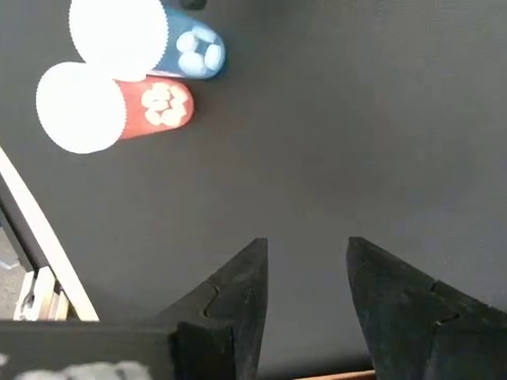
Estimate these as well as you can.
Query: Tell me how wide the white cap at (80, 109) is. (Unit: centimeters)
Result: ~2.7 centimeters
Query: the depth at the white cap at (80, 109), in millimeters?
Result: ~103 millimeters
